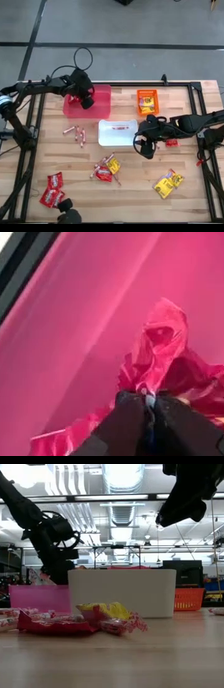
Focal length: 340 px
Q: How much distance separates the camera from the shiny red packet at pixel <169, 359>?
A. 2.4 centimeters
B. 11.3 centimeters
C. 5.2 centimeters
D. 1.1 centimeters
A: B.
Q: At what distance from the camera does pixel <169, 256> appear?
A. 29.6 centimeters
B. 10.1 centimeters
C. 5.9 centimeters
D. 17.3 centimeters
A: D.
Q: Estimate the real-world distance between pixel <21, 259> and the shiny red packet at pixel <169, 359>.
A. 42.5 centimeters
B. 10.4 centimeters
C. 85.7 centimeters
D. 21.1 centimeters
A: B.
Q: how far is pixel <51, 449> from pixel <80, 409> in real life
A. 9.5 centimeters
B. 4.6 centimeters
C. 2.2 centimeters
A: C.
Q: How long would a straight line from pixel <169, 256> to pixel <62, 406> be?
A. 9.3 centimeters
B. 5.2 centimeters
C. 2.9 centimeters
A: A.
